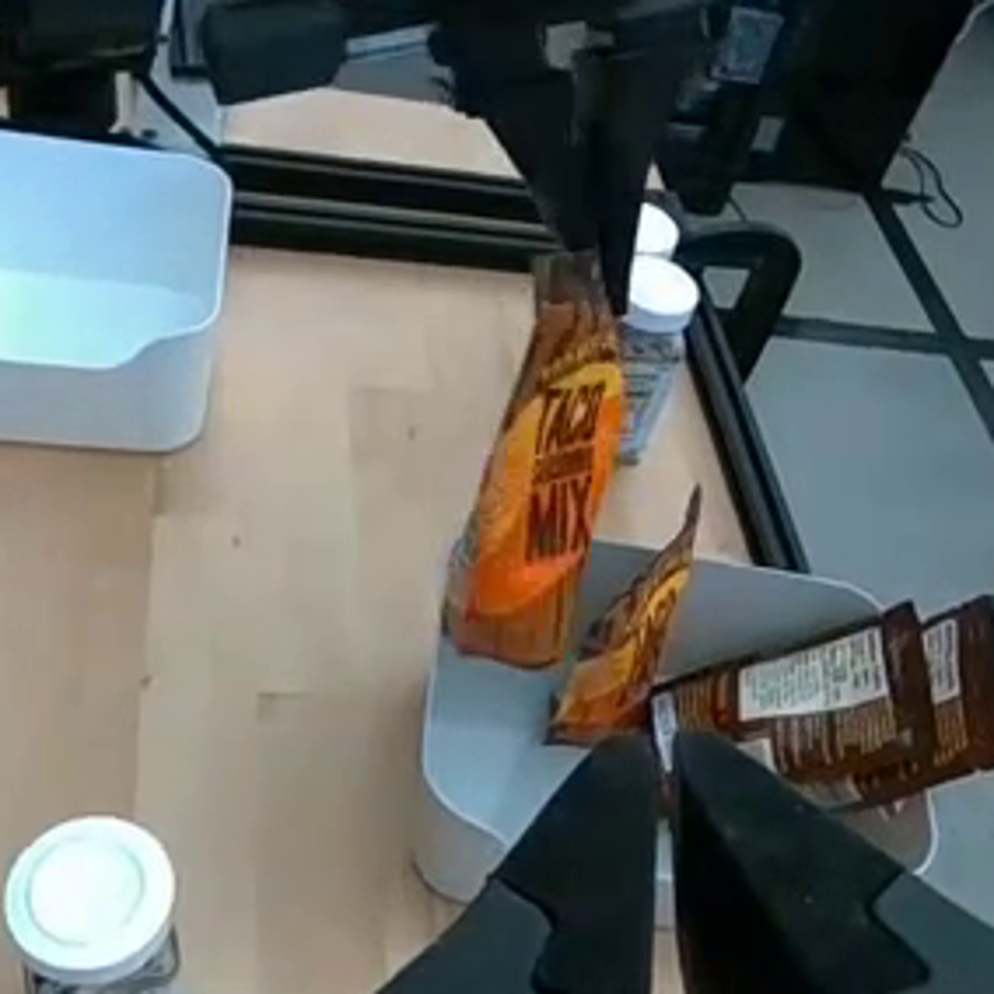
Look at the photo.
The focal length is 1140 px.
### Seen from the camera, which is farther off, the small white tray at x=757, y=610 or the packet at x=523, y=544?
small white tray

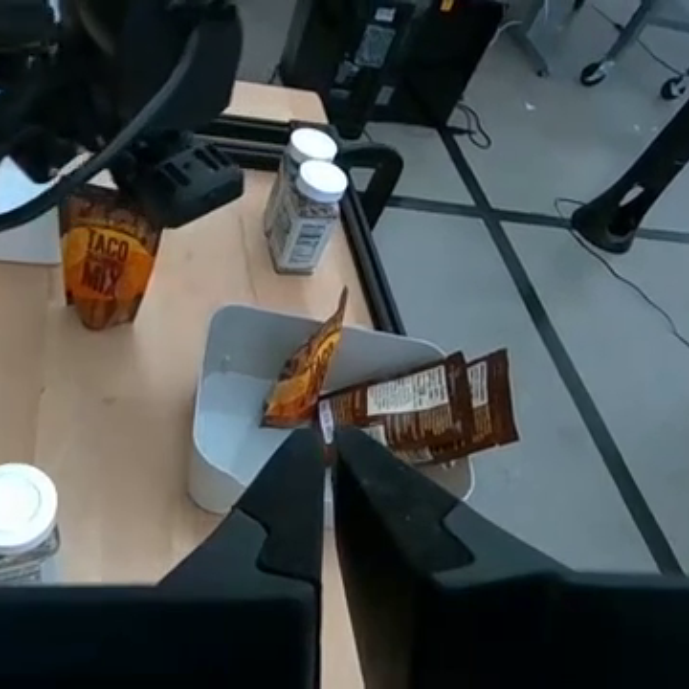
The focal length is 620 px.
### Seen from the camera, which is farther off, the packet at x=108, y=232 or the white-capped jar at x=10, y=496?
packet

